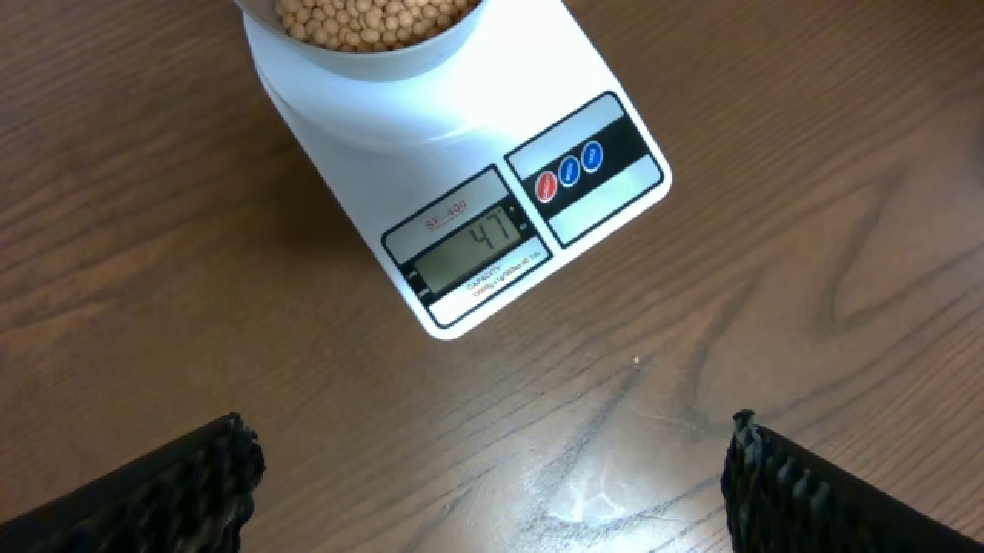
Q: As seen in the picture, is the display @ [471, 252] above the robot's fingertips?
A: yes
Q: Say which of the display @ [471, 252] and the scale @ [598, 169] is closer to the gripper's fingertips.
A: the display
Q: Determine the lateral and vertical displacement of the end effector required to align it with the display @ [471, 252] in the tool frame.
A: left 1.2 cm, down 2.6 cm
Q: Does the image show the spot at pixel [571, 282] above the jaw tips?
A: yes
